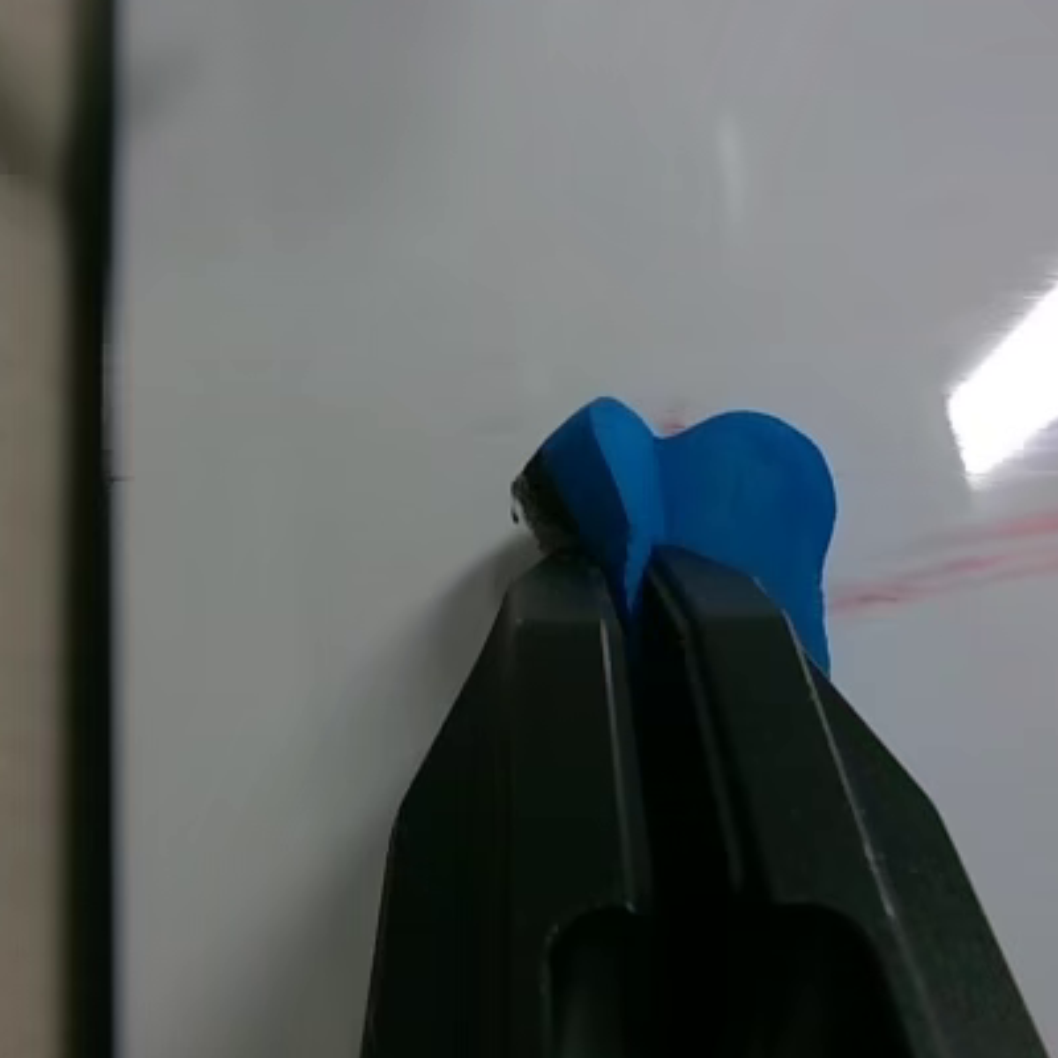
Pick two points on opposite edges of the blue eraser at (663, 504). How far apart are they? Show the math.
Physical size ≈ 3.1 cm
Endpoints: (527, 466), (827, 550)
Size in the image = √((827 − 527)² + (550 − 466)²) = 312 px
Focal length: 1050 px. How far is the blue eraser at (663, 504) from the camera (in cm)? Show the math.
Distance from the camera = focal length × physical size / size in the image = 1050 × 3.1 / 312 = 10.4 cm
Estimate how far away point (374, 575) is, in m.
0.11
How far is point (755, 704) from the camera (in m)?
0.07
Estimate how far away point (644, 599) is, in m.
0.09
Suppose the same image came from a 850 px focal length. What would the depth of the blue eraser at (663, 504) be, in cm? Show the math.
Distance from the camera = focal length × physical size / size in the image = 850 × 3.1 / 312 = 8.4 cm
